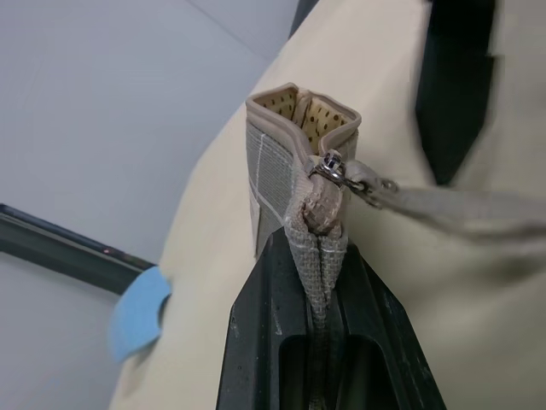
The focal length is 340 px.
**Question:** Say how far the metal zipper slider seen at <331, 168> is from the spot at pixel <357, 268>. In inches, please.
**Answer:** 1.0 inches

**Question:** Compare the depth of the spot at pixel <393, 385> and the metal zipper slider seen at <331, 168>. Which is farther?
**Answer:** The metal zipper slider seen at <331, 168>

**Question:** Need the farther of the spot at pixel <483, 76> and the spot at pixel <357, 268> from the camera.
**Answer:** The spot at pixel <483, 76>

